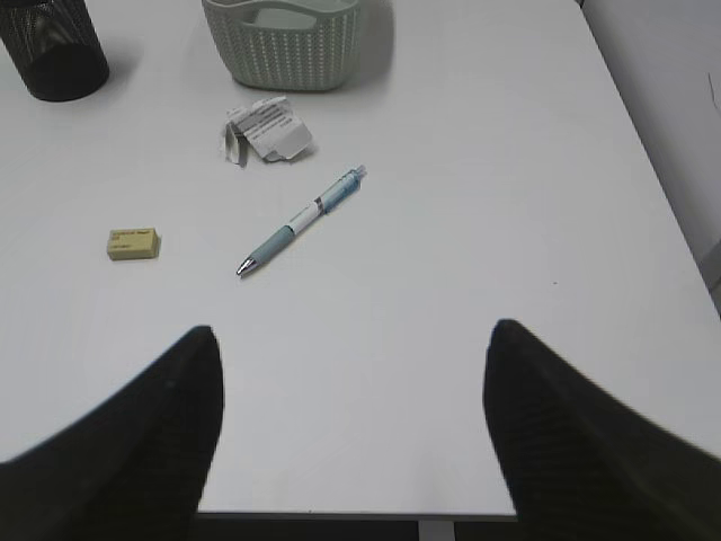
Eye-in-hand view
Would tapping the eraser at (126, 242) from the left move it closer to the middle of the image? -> yes
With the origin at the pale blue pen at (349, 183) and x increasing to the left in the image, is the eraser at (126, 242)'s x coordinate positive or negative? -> positive
